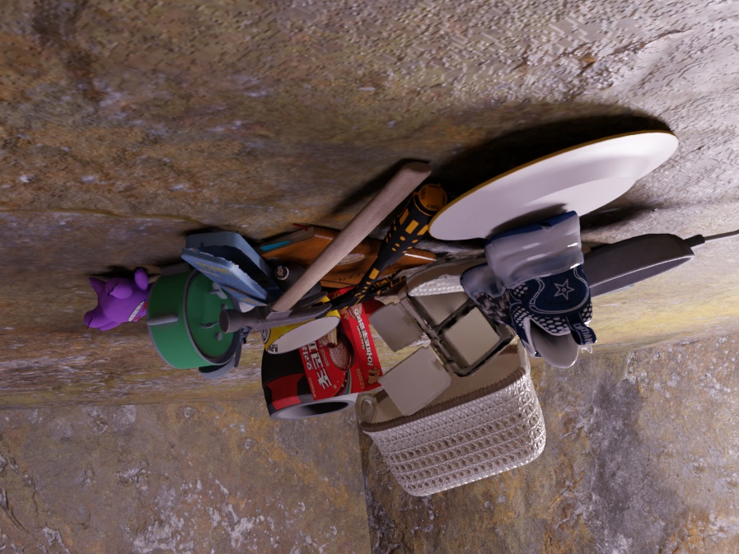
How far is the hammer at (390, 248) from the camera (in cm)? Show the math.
Edges: (438, 183), (341, 308)
Physical size parallel to the image plane ≈ 17.4 cm
Apparent size = √((438 - 341)² + (308 - 183)²) = 158 px
Focal length ≈ 760 px
Depth = focal length · physical size / apparent size = 760 · 17.4 / 158 = 83.7 cm
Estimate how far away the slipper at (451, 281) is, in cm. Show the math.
Edges: (407, 285), (582, 259)
Physical size parallel to the image plane ≈ 21.8 cm
Apparent size = √((582 - 407)² + (285 - 259)²) = 177 px
Depth = focal length · physical size / apparent size = 760 · 21.8 / 177 = 93.6 cm
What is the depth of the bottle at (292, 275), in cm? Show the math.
Edges: (274, 272), (320, 286)
Physical size parallel to the image plane ≈ 5.7 cm
Apparent size = √((320 - 274)² + (286 - 272)²) = 48 px
Depth = focal length · physical size / apparent size = 760 · 5.7 / 48 = 90.2 cm
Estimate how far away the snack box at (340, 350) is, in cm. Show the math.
Edges: (344, 309), (343, 395)
Physical size parallel to the image plane ≈ 13.2 cm
Apparent size = √((344 - 343)² + (395 - 309)²) = 86 px
Depth = focal length · physical size / apparent size = 760 · 13.2 / 86 = 116.7 cm
